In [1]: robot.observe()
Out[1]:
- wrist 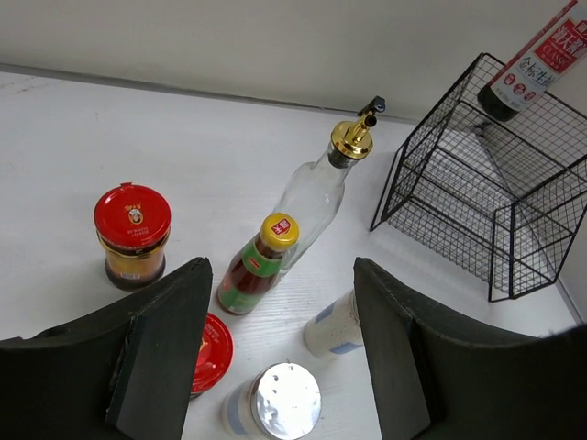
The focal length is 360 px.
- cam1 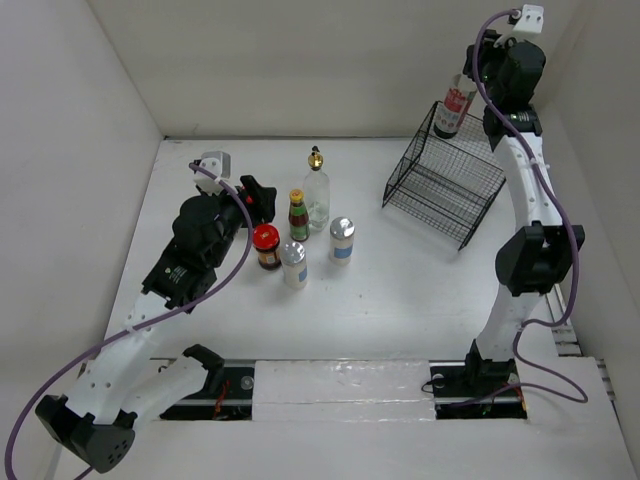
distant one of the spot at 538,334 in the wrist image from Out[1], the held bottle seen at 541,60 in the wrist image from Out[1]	spot at 538,334 in the wrist image from Out[1]
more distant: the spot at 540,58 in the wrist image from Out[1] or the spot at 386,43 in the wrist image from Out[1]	spot at 386,43 in the wrist image from Out[1]
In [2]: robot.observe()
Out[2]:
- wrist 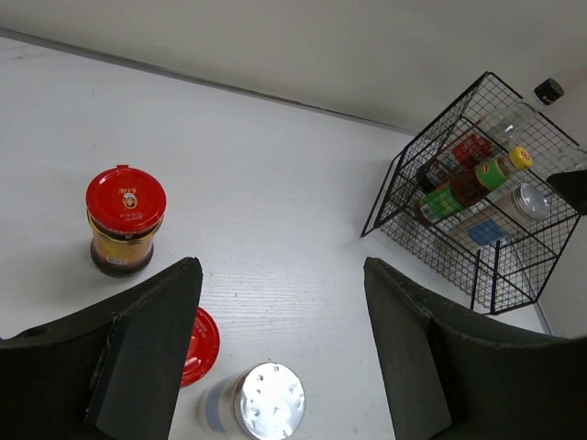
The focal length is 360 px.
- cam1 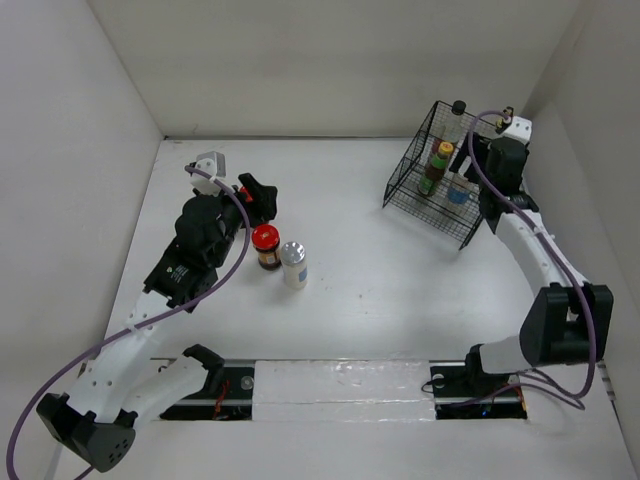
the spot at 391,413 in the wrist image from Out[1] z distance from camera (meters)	0.095
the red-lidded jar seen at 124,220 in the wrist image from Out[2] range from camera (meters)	0.304
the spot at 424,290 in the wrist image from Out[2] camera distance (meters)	0.105
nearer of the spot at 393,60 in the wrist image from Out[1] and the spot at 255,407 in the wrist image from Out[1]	spot at 255,407 in the wrist image from Out[1]
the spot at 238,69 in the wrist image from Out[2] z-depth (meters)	0.609
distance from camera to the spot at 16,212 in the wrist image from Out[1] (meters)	0.417
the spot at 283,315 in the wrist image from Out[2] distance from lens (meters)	0.472
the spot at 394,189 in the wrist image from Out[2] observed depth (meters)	0.670
